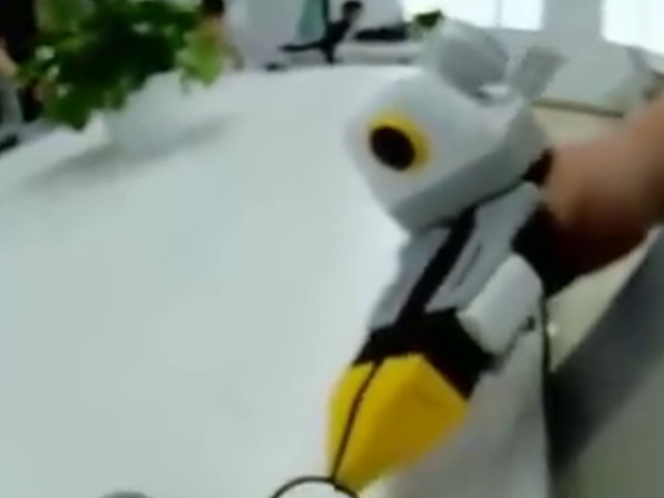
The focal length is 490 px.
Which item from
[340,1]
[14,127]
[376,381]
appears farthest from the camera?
[340,1]

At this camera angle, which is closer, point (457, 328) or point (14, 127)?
point (457, 328)

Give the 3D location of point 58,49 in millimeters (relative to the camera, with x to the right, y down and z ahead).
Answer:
(-418, -321, 628)

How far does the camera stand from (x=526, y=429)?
219 mm

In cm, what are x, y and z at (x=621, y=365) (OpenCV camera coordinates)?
(15.1, 5.7, 21.8)

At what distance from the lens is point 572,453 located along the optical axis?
226 millimetres

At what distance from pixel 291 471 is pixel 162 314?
0.558ft

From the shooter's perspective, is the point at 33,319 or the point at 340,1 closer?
the point at 33,319

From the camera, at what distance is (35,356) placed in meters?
0.296

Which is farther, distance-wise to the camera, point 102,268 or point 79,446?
point 102,268

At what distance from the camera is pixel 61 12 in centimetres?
68.2

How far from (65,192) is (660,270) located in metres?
0.709

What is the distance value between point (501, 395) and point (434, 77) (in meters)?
0.165

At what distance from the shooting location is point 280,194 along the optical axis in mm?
527

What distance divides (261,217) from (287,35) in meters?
4.785

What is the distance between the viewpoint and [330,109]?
0.962 meters

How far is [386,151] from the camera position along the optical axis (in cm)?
20.7

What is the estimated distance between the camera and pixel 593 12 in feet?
13.187

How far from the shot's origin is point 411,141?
0.199 metres

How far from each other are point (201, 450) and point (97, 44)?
65.9 centimetres

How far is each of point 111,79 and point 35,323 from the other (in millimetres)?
491

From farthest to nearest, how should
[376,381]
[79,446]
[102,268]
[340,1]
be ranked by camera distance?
[340,1], [102,268], [79,446], [376,381]

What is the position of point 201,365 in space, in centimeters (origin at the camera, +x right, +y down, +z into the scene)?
(-7.8, 6.8, 28.0)
